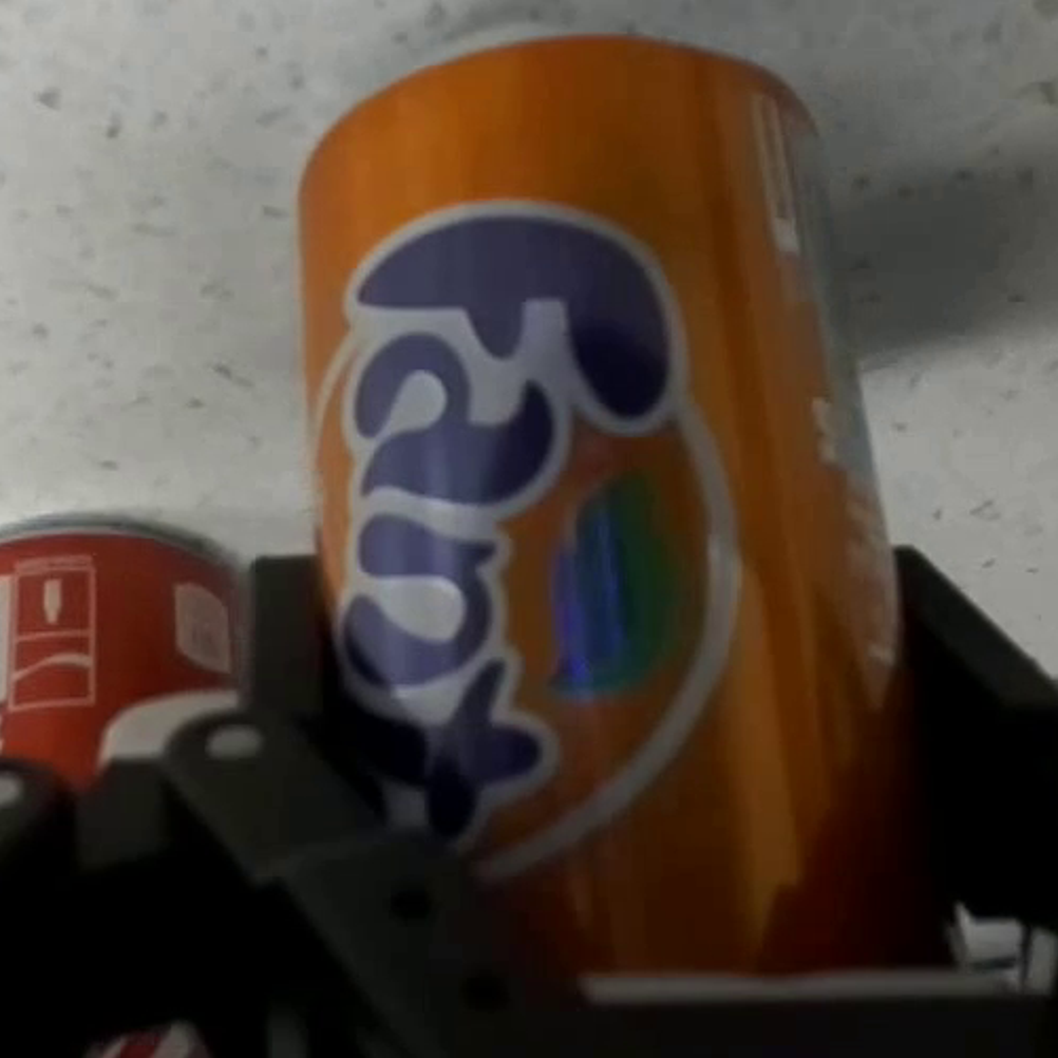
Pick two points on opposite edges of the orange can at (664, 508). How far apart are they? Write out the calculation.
Real size ≈ 5.2 cm
Edge pixels: (322, 556), (872, 480)
Size in the image = √((872 − 322)² + (556 − 480)²) = 555 px
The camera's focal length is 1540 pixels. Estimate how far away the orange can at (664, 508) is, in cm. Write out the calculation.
Depth = focal length × real size / size in the image = 1540 × 5.2 / 555 = 14.4 cm
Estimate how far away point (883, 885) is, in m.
0.129
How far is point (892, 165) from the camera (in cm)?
19.3
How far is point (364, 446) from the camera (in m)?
0.146
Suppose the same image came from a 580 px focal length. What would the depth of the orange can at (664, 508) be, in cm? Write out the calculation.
Depth = focal length × real size / size in the image = 580 × 5.2 / 555 = 5.4 cm
